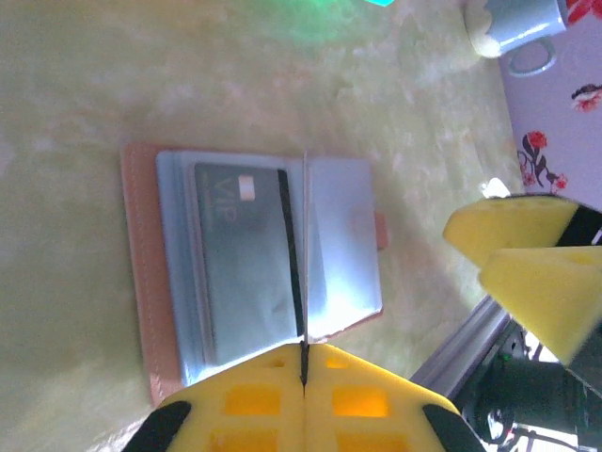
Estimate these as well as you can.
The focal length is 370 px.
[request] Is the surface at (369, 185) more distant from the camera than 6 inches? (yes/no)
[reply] Yes
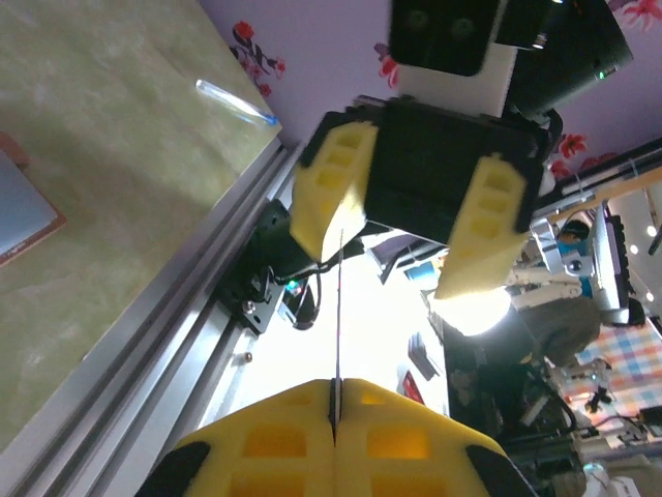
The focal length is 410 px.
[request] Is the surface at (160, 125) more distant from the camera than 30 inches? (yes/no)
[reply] No
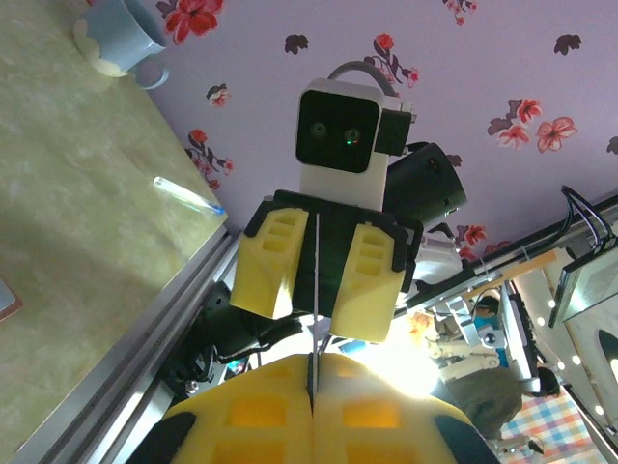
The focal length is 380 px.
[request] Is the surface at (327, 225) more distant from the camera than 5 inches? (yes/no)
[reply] Yes
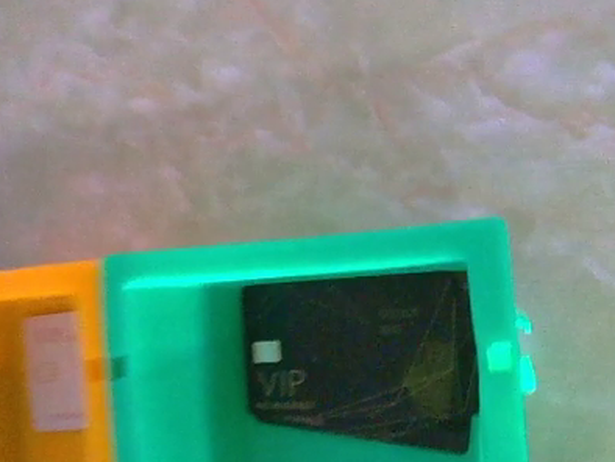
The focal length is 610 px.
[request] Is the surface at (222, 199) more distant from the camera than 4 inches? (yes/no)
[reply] Yes
